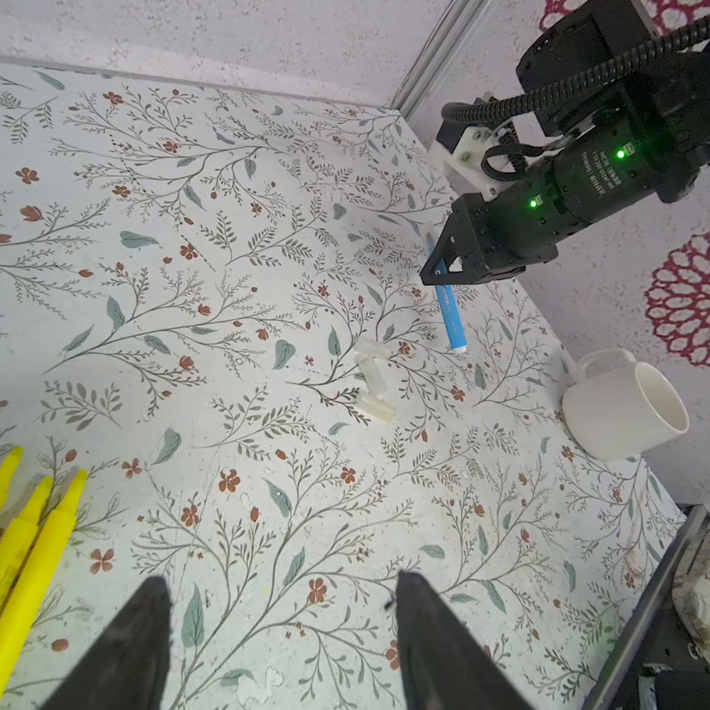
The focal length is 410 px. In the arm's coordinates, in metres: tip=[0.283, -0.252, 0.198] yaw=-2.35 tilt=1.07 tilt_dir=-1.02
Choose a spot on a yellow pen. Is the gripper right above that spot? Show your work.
Yellow pen: at (2, 650)
Where the gripper would land: (164, 618)
Offset right in the picture: about -0.076 m
Offset up in the picture: about -0.014 m
Picture right, in the arm's axes = (cos(yaw), sin(yaw)) = (cos(-2.35), sin(-2.35)) = (-0.703, -0.711)
Picture up, in the arm's axes = (-sin(yaw), cos(yaw)) = (0.711, -0.703)
Move = offset right * picture right + offset up * picture up = -0.076 * (-0.703, -0.711) + (-0.014) * (0.711, -0.703) = (0.043, 0.064) m
New position = tip + move = (0.283, -0.252) + (0.043, 0.064) = (0.326, -0.188) m
Length of the move = sqrt(0.043^2 + 0.064^2) = 0.077 m
Lined up (within 0.02 m)? 0.077 >= 0.02, so no
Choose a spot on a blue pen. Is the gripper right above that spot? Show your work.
Blue pen: at (446, 301)
Where the gripper would land: (164, 618)
Offset right in the picture: about 0.231 m
Offset up in the picture: about 0.263 m
Picture right, in the arm's axes = (cos(yaw), sin(yaw)) = (cos(-2.35), sin(-2.35)) = (-0.703, -0.711)
Picture up, in the arm's axes = (-sin(yaw), cos(yaw)) = (0.711, -0.703)
Move = offset right * picture right + offset up * picture up = 0.231 * (-0.703, -0.711) + 0.263 * (0.711, -0.703) = (0.025, -0.349) m
New position = tip + move = (0.283, -0.252) + (0.025, -0.349) = (0.308, -0.601) m
Length of the move = sqrt(0.025^2 + (-0.349)^2) = 0.350 m
Lined up (within 0.02 m)? 0.350 >= 0.02, so no
